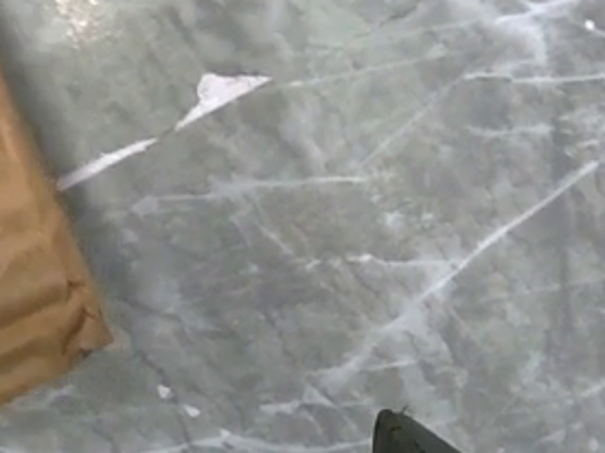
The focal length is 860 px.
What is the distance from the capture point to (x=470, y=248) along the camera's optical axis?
0.275 meters

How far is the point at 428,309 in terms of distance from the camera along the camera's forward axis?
0.902 feet

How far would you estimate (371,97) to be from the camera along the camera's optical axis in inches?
10.33

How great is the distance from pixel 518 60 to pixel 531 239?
2.15 inches

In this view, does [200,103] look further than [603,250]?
No

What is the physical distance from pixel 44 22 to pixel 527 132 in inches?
5.75

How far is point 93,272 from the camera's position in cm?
25.0

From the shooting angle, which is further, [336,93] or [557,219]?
[557,219]

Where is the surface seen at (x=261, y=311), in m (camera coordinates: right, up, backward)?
(-0.013, -0.026, -0.263)

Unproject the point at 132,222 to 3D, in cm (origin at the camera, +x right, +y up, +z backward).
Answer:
(-5.0, 0.1, -25.1)

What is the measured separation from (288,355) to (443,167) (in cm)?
7.4

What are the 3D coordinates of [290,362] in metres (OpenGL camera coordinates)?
(-0.004, -0.042, -0.267)

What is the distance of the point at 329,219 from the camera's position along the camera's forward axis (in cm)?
26.4

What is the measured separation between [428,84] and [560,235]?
0.212ft

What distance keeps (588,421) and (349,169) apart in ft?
0.391

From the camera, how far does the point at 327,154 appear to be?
0.858ft

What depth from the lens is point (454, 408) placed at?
0.923 ft

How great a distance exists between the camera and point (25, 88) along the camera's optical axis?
0.788 ft

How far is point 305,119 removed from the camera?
25.9 cm

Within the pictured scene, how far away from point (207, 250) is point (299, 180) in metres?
0.034

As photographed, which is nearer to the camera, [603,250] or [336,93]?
[336,93]
